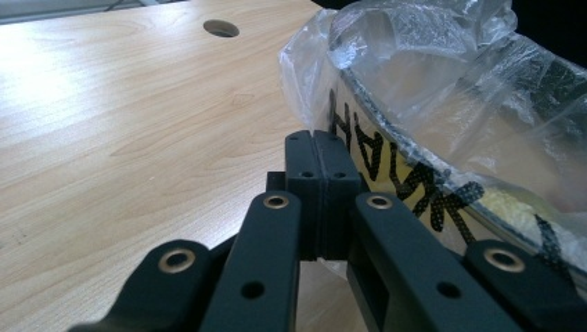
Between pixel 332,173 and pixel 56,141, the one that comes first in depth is pixel 332,173.
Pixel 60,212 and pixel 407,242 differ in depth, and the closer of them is pixel 407,242.
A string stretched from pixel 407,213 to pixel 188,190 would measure 191 mm.
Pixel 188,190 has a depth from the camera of 231 mm.
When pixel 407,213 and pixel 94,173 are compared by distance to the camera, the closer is pixel 407,213.
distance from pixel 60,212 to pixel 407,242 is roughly 220 mm
